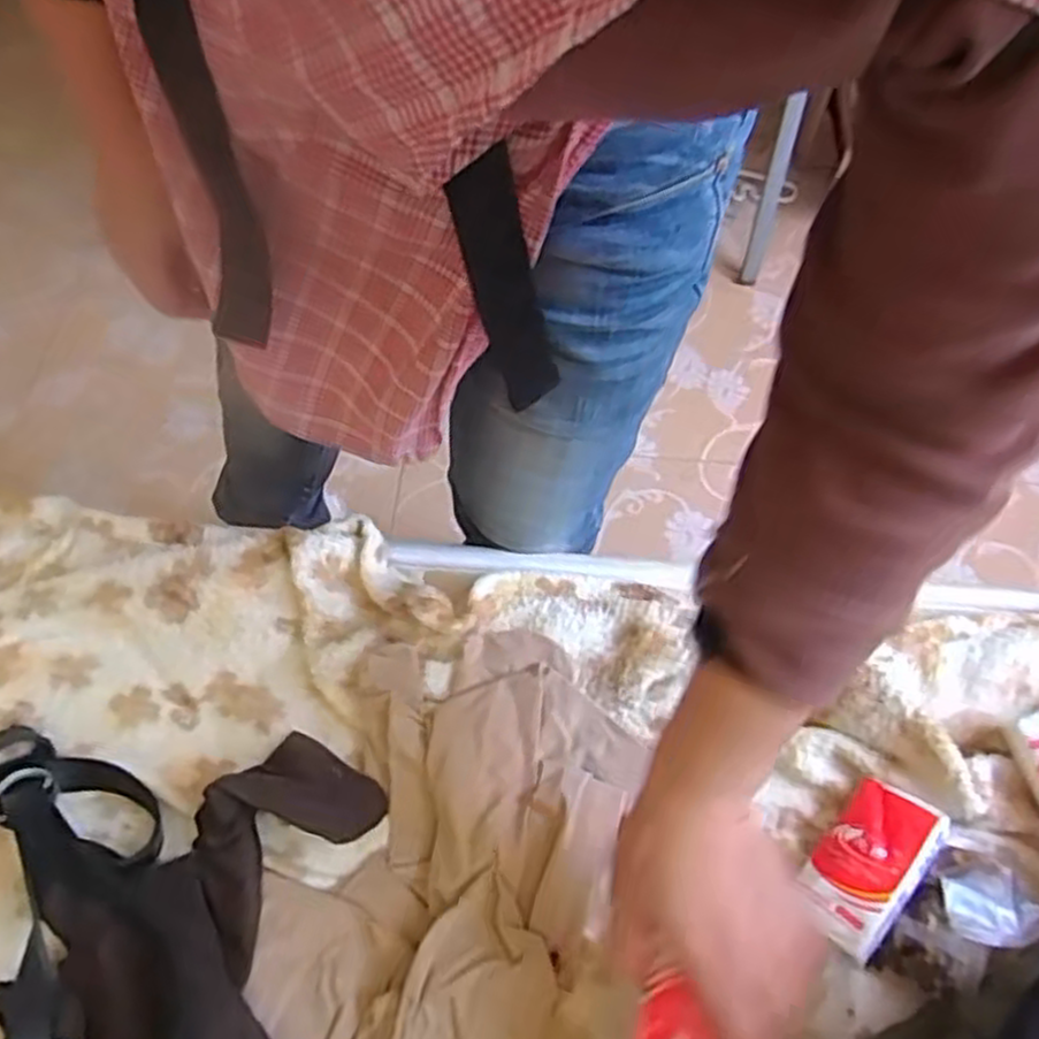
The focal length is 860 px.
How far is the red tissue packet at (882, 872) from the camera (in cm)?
51.3
